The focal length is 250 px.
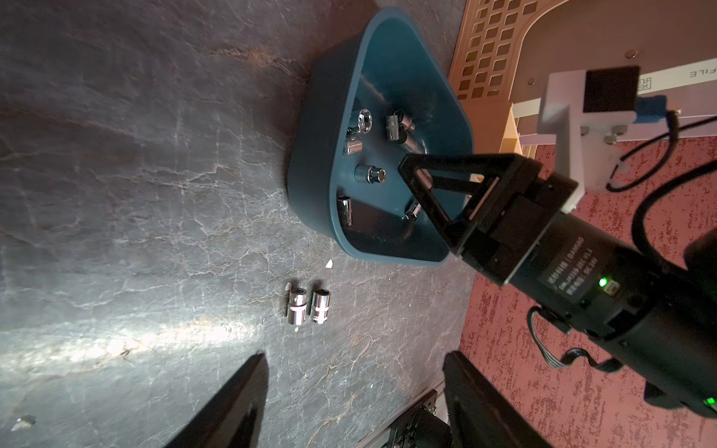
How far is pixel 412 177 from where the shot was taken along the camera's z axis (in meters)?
0.190

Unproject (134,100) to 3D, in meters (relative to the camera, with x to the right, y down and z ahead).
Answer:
(-0.110, -0.057, 0.126)

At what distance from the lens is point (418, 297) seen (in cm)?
43.8

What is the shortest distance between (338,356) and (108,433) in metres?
0.194

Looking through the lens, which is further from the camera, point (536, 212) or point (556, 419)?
point (556, 419)

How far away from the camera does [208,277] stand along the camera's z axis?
166 millimetres

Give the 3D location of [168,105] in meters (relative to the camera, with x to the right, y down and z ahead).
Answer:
(-0.101, -0.059, 0.136)

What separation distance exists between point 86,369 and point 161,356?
0.032 metres

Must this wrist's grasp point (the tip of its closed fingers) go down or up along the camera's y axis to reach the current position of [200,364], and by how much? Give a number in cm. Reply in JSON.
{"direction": "down", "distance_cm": 4.1}

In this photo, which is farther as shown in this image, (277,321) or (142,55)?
(277,321)

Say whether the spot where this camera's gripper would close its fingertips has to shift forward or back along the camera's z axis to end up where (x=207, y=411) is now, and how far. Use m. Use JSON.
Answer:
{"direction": "back", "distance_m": 0.028}

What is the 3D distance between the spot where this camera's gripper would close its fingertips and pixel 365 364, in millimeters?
275

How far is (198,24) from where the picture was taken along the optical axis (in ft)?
0.458

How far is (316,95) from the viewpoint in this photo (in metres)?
0.177

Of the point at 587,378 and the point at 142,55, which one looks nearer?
the point at 142,55

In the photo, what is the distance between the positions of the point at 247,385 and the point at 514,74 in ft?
1.348

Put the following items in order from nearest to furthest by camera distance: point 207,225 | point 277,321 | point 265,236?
point 207,225 → point 265,236 → point 277,321

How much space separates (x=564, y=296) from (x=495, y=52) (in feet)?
1.102

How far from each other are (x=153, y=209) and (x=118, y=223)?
0.016 m

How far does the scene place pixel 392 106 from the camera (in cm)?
27.8

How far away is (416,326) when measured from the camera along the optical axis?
17.82 inches

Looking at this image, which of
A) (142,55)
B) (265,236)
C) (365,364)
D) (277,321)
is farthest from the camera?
(365,364)

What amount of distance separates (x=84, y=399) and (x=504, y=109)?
441mm

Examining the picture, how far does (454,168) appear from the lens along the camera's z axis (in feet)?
0.558

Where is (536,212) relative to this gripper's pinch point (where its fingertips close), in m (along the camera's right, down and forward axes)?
(0.097, -0.055, 0.039)

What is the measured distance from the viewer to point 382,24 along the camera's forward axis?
0.549ft

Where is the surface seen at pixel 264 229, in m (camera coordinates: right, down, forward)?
(-0.069, 0.005, 0.191)
